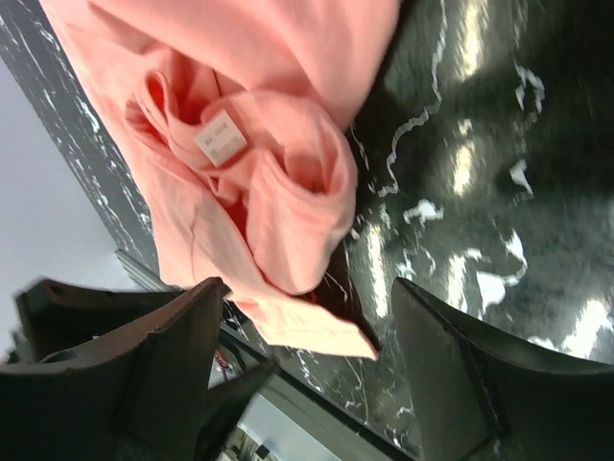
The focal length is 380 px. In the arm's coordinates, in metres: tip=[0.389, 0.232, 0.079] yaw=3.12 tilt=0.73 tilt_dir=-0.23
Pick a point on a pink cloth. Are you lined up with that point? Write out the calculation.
Pink cloth: pixel (259, 221)
Going straight down, the gripper lands at: (399, 201)
Gap right in the picture: about -0.077 m
Gap up in the picture: about -0.038 m
Picture right, in the arm's axes = (cos(yaw), sin(yaw)) = (cos(3.12), sin(3.12)) = (-1.000, 0.022)
Picture up, in the arm's axes = (-sin(yaw), cos(yaw)) = (-0.022, -1.000)
Move = gap right * picture right + gap up * picture up = -0.077 * (-1.000, 0.022) + (-0.038) * (-0.022, -1.000) = (0.078, 0.036) m
New position = tip + move = (0.389, 0.232) + (0.078, 0.036) = (0.467, 0.268) m
Length of the move = sqrt(0.078^2 + 0.036^2) = 0.086 m
Lined up (within 0.02 m)? 0.086 >= 0.02, so no
